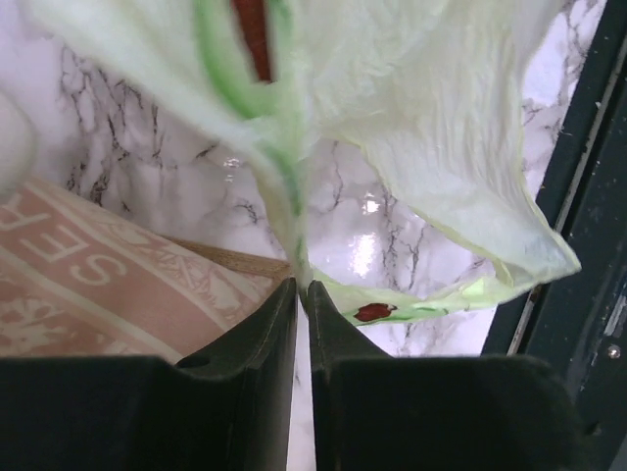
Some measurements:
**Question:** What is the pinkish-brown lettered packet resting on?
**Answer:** It is resting on the white and grey tabletop.

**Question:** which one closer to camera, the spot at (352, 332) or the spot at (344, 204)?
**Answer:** The spot at (352, 332).

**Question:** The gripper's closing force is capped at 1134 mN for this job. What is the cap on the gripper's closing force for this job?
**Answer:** The closing force is capped at 1134 mN.

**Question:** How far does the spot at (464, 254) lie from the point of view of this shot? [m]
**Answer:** Roughly 0.291 m.

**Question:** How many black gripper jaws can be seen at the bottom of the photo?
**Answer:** Two

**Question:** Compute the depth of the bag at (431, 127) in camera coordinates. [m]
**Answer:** Roughly 0.257 m.

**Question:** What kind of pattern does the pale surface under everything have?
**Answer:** It has a marble-like pattern of dark veins on white.

